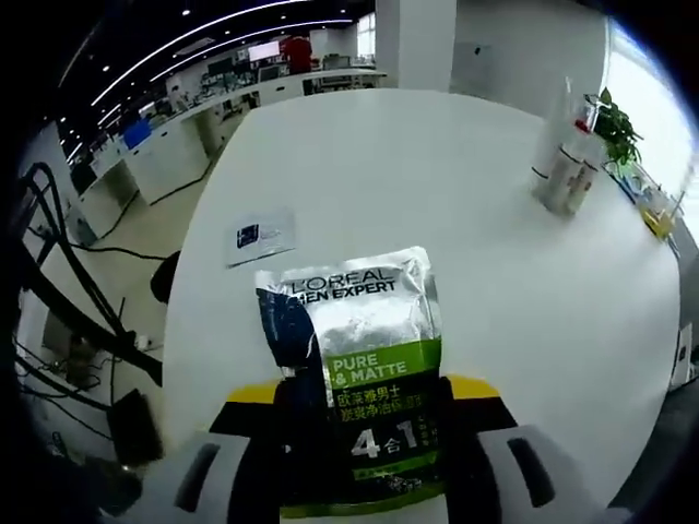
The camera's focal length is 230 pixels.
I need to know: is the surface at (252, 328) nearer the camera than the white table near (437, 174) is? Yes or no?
yes
